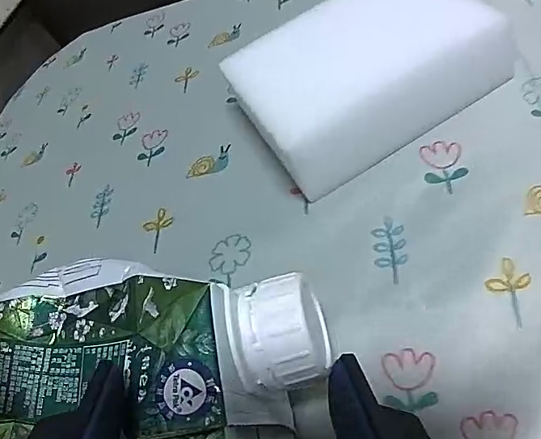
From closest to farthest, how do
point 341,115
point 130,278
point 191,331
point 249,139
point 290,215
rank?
1. point 191,331
2. point 130,278
3. point 341,115
4. point 290,215
5. point 249,139

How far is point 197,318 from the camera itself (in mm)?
118

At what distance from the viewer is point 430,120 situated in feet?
0.584

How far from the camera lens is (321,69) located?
6.84 inches

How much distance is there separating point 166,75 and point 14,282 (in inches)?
5.50

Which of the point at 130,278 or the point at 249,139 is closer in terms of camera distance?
the point at 130,278

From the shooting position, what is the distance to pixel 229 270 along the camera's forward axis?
0.585 ft

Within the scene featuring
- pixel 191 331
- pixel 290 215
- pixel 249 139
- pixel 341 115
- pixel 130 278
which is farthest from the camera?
pixel 249 139

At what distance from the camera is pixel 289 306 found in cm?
12.2

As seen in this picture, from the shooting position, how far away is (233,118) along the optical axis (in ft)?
0.741

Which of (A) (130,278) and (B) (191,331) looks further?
(A) (130,278)

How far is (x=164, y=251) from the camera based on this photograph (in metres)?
0.196

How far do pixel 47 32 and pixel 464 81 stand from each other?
1.294 ft

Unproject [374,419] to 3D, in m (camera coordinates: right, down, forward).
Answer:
(0.021, 0.038, 0.091)

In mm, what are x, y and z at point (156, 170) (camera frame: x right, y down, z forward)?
(-52, -23, 226)

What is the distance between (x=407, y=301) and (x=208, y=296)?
63mm

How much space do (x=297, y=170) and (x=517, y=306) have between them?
84 millimetres

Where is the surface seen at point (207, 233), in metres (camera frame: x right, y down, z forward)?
(-0.024, 0.005, 0.192)

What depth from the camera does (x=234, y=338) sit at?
116 millimetres

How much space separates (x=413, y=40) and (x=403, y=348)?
0.343 feet

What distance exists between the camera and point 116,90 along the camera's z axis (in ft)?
0.935

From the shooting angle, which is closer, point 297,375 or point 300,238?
point 297,375

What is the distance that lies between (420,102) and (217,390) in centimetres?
12.0
